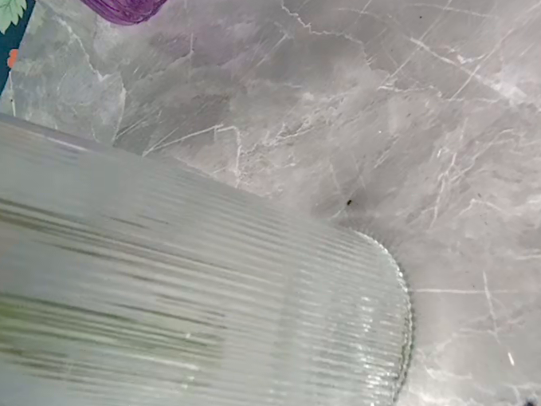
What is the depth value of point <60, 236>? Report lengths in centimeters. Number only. 14.6
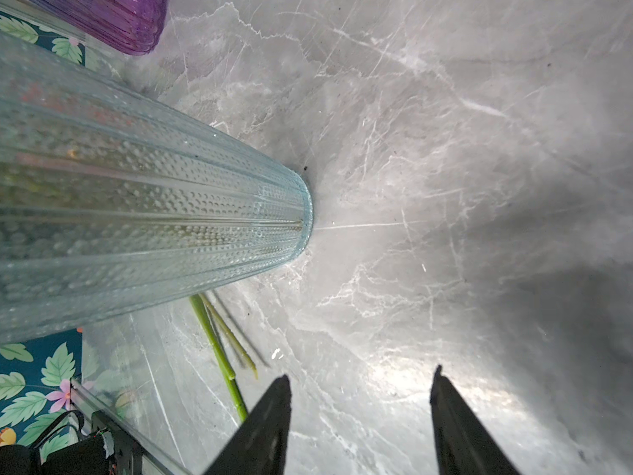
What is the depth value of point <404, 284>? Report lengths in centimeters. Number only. 14.7
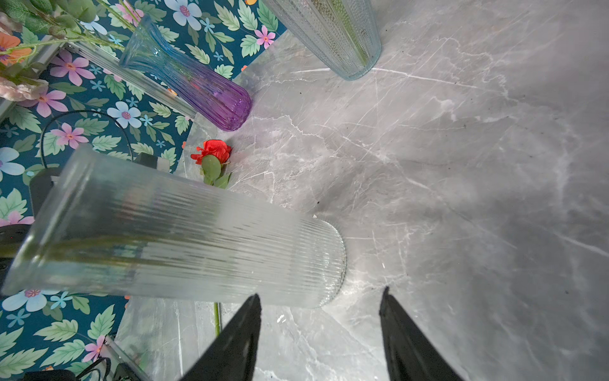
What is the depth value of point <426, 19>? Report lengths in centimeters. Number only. 25.8
